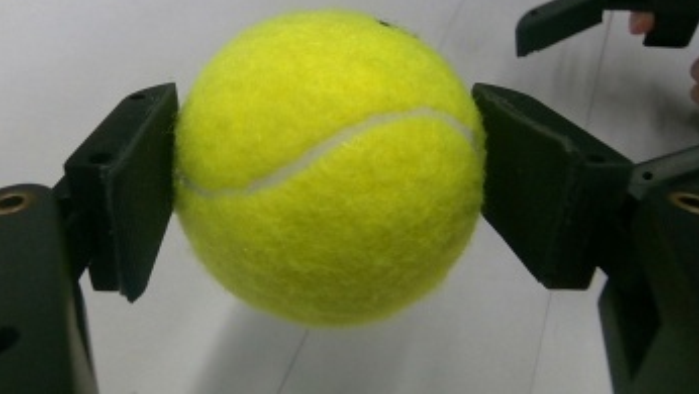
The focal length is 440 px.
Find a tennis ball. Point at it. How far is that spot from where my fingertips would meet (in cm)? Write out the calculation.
Where the fingertips would meet: at (314, 132), depth ~ 10.8 cm
Tennis ball: at (332, 140), depth ~ 6.1 cm
Ahead = object depth - fingertip depth = 6.1 - 10.8 = -4.7 cm
Right of the fingertips ~ 0.0 cm
Down from the fingertips ~ 0.3 cm
Distance = sqrt(ahead**2 + right**2 + down**2) = sqrt((-4.7)**2 + 0.0**2 + 0.3**2) = 4.7 cm
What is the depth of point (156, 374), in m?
0.167
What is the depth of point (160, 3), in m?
0.254
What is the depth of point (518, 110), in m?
0.086
